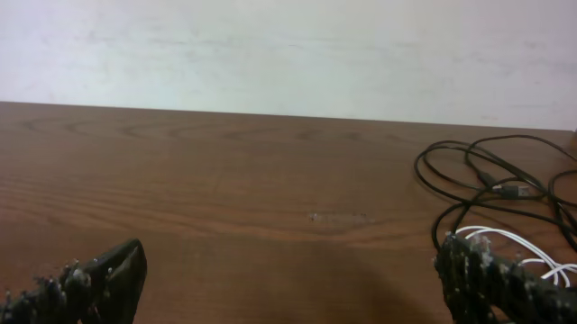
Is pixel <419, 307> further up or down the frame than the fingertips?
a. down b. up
a
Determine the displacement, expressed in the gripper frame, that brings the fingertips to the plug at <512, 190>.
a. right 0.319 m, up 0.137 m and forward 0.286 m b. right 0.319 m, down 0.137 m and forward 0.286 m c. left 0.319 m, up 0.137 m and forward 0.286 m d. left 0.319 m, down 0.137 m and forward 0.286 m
b
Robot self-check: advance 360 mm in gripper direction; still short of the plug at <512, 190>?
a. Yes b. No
b
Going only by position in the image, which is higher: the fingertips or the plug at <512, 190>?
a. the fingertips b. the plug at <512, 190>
b
